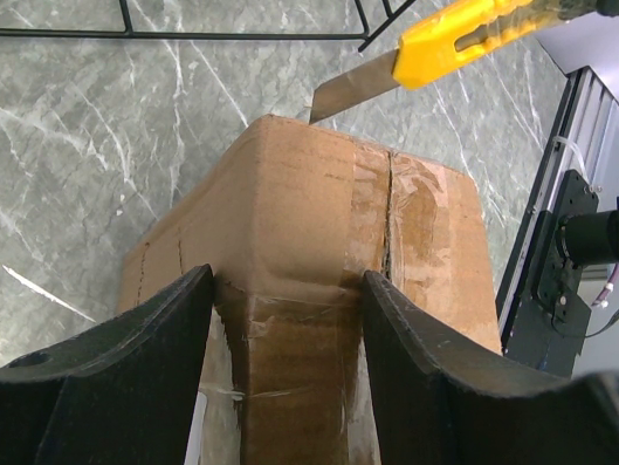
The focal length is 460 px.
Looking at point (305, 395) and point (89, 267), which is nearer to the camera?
point (305, 395)

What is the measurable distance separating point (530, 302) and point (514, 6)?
1.575 ft

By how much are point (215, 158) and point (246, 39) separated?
109 mm

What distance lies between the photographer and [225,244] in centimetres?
14.2

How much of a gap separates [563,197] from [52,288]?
569mm

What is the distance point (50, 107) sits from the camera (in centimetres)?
30.1

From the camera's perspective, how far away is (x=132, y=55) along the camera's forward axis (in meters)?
0.34

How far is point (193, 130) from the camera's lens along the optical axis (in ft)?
1.15

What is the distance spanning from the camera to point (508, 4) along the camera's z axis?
0.11 meters

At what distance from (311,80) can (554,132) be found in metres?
0.38

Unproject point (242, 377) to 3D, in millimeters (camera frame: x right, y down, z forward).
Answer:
(-17, 38, 119)

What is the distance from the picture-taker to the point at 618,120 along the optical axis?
0.70 metres

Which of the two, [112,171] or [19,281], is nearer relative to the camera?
[19,281]

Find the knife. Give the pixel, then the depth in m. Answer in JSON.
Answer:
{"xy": [494, 5], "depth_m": 0.113}

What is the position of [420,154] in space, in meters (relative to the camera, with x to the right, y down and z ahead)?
(0.115, -0.081, 0.475)

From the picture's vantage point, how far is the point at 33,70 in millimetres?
299

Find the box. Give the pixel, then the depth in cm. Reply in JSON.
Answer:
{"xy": [317, 211], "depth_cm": 13.9}

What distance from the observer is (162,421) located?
9.8 centimetres

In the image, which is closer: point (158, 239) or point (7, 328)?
point (158, 239)
